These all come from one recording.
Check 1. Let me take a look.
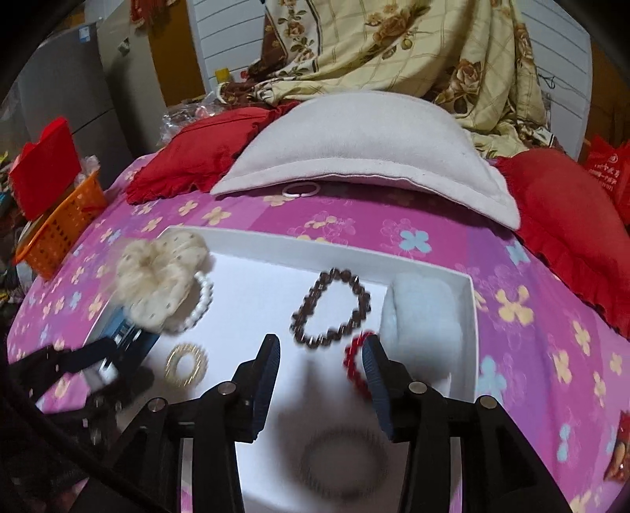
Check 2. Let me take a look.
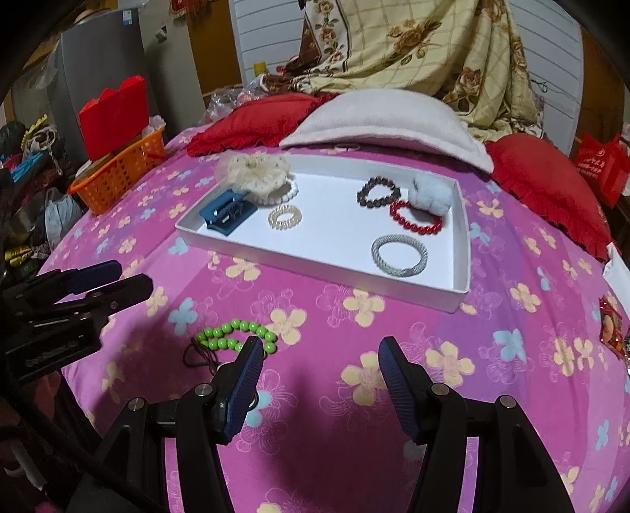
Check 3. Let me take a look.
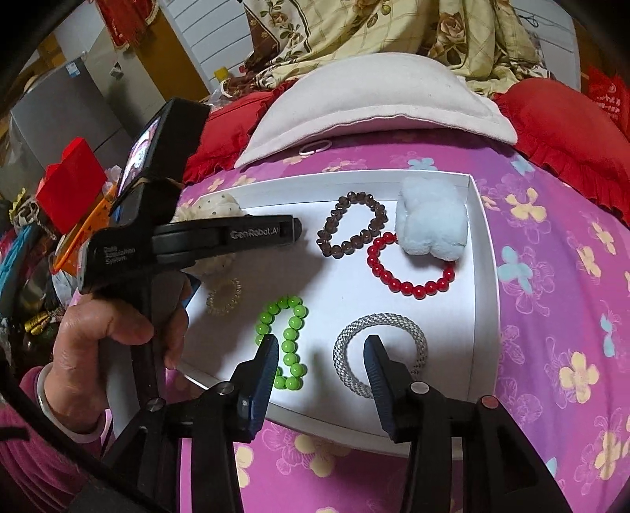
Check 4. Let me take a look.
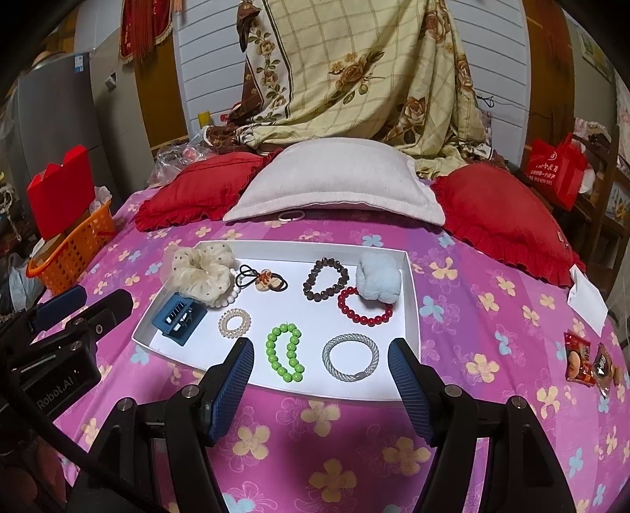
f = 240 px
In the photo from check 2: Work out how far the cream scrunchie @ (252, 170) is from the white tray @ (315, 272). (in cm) 19
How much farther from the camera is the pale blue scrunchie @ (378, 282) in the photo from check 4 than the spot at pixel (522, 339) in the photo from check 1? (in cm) 11
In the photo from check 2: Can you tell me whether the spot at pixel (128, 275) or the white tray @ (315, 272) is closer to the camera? white tray @ (315, 272)
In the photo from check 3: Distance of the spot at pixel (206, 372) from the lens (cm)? 18
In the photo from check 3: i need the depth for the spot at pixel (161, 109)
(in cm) 10
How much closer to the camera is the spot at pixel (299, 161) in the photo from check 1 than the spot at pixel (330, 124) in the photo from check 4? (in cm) 47
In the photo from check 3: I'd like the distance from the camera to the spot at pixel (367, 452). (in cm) 12
